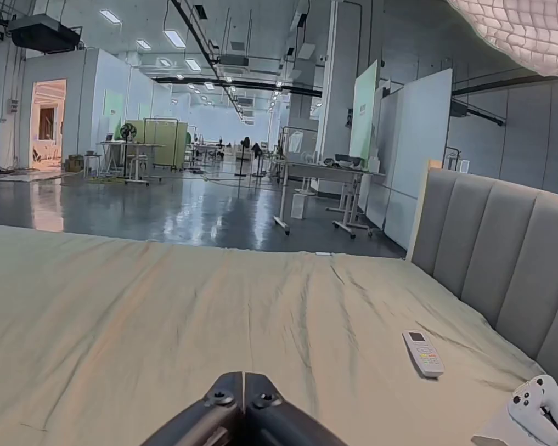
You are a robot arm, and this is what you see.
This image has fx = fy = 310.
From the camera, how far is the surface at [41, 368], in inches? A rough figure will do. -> Roughly 13in.
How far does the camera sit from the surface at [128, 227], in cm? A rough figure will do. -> Looks like 287cm.
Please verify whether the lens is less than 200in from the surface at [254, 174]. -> Nope
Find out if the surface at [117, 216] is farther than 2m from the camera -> Yep
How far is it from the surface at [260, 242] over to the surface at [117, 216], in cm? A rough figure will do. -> Around 170cm, point to point.
